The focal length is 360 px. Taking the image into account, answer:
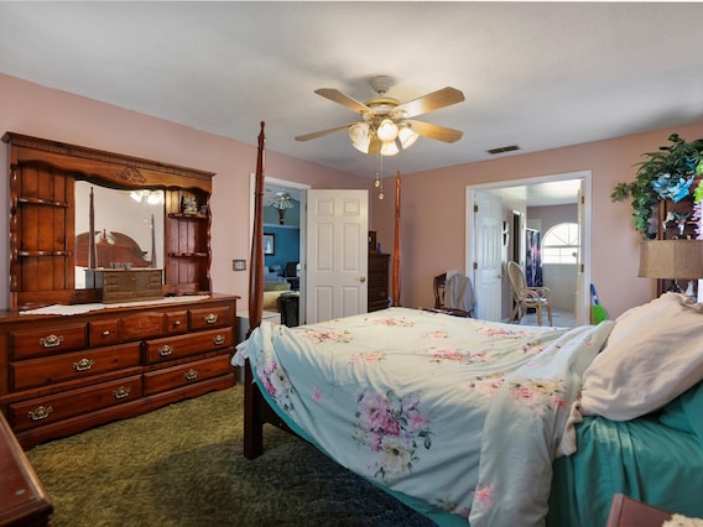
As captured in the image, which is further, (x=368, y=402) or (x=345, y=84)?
(x=345, y=84)

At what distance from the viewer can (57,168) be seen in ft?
8.69

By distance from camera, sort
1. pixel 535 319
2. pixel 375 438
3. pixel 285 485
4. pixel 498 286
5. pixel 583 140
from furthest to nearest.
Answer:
pixel 535 319
pixel 498 286
pixel 583 140
pixel 285 485
pixel 375 438

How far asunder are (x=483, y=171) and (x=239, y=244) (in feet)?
10.2

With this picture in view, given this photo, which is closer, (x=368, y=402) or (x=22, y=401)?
(x=368, y=402)

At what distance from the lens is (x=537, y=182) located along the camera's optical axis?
13.7ft

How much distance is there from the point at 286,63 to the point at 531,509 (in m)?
2.51

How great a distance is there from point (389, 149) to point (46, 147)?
7.90 ft

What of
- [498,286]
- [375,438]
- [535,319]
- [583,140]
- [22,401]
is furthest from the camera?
[535,319]

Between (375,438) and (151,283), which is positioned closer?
(375,438)

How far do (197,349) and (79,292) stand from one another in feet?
3.16

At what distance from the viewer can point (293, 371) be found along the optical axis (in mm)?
1774

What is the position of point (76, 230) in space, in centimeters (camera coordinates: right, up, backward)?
(-211, 25, -280)

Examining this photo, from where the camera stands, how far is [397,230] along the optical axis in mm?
3763

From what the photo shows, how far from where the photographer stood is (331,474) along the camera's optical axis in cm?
195

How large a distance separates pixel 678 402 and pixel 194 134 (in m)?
3.85

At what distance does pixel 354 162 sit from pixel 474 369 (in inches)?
145

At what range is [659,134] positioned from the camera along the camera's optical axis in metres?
3.38

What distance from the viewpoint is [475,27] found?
192 cm

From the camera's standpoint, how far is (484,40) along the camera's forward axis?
203cm

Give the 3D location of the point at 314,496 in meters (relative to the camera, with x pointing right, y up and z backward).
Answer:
(-0.18, -1.14, -1.77)

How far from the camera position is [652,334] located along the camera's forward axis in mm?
1105

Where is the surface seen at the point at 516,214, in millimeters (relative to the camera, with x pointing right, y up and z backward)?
(3066, 907, -6661)
